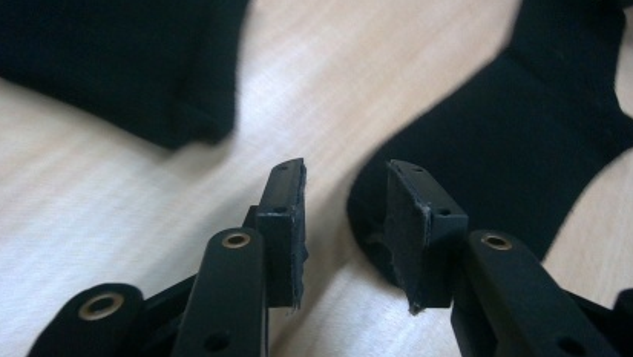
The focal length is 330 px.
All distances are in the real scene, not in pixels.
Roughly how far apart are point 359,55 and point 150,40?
0.10m

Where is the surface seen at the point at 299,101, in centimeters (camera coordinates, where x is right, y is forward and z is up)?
(-0.8, 14.9, 3.4)

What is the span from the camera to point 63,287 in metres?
0.10

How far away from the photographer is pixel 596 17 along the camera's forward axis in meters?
0.23

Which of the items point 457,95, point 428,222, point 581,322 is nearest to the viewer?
point 581,322

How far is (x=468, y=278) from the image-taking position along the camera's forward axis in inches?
2.72

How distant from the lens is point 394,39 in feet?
0.60

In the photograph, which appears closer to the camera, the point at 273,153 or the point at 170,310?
the point at 170,310

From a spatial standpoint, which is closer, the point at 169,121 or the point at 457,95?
the point at 169,121

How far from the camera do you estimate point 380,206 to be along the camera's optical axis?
125 millimetres

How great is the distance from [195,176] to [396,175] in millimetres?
73

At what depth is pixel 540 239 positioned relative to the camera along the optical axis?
14.6 cm

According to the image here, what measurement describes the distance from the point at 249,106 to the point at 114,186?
60 millimetres

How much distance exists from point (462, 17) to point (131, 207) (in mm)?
211

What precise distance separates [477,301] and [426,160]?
91 millimetres

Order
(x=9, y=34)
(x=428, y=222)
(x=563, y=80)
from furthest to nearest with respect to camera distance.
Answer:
1. (x=563, y=80)
2. (x=9, y=34)
3. (x=428, y=222)

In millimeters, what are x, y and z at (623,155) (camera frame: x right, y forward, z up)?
(168, 181, 13)

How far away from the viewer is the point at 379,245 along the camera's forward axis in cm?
12.5

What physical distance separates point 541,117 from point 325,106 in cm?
11.9

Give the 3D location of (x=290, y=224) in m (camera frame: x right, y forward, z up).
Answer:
(-0.006, 0.074, -0.010)

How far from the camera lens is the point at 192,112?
0.375 feet

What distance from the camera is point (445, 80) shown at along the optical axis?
178 millimetres
